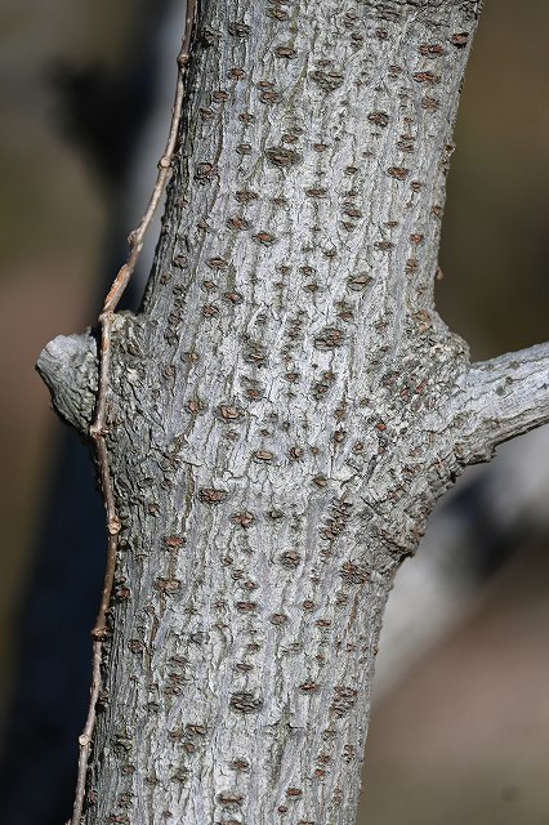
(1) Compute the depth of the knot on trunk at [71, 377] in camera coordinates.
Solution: Approx. 46.5 centimetres.
